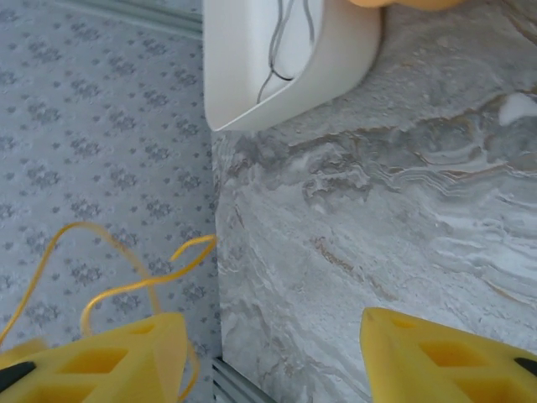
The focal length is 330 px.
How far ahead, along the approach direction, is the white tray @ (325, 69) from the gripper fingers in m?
0.21 m

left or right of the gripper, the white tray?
right

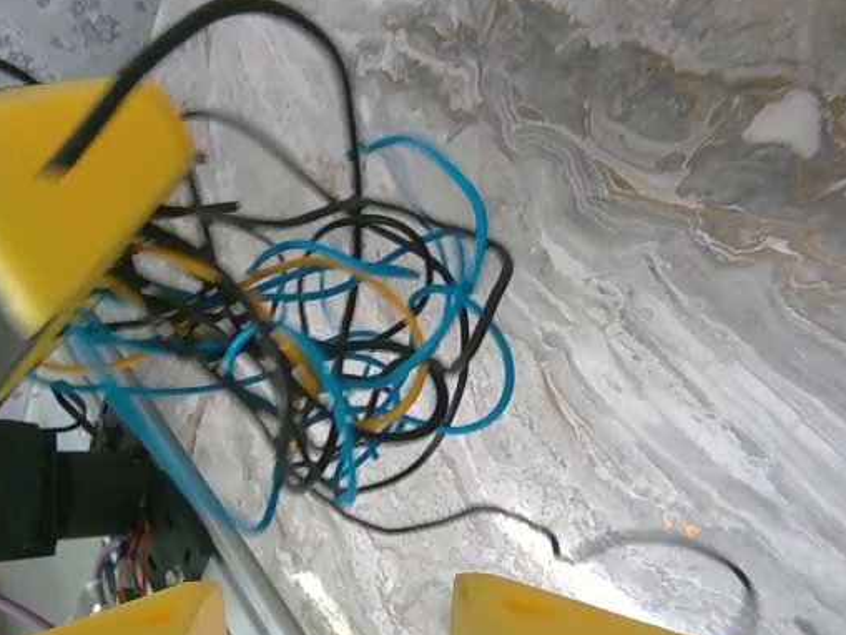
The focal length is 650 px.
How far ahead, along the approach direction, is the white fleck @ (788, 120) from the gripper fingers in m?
0.13 m

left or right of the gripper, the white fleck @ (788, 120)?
right

